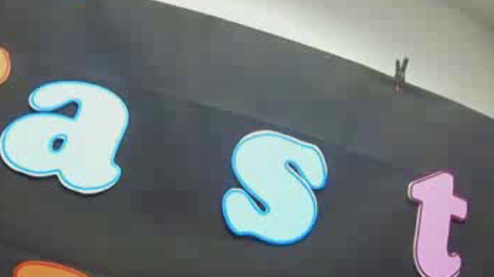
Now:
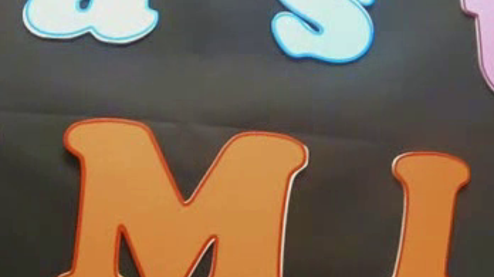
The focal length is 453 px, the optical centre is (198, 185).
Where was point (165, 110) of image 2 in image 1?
[110, 264]
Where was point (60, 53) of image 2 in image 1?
[25, 187]
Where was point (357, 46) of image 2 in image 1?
[298, 229]
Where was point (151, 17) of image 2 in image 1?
[114, 173]
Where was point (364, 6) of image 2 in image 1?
[313, 189]
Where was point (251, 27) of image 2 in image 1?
[204, 198]
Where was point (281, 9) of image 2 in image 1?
[235, 184]
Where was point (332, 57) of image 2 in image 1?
[273, 238]
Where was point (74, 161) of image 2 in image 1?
out of view
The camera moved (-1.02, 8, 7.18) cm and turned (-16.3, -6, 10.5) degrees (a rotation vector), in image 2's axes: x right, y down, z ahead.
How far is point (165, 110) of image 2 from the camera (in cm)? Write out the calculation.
In image 1: (110, 264)
Lens distortion: too large to triangulate
Estimated depth ≈ 66.8 cm
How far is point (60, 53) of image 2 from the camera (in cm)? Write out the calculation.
In image 1: (25, 187)
Lens distortion: too large to triangulate
Estimated depth ≈ 66.8 cm
